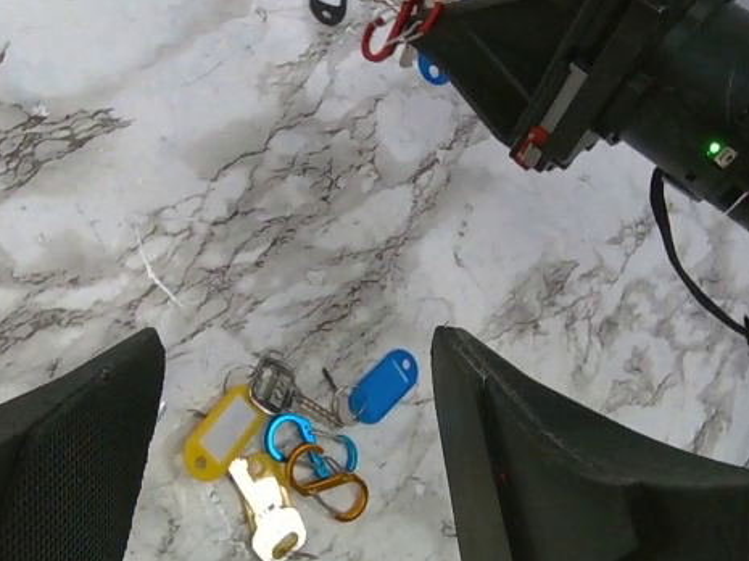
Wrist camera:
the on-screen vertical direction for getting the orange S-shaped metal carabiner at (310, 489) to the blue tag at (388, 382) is up
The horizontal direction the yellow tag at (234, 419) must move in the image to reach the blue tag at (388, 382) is right.
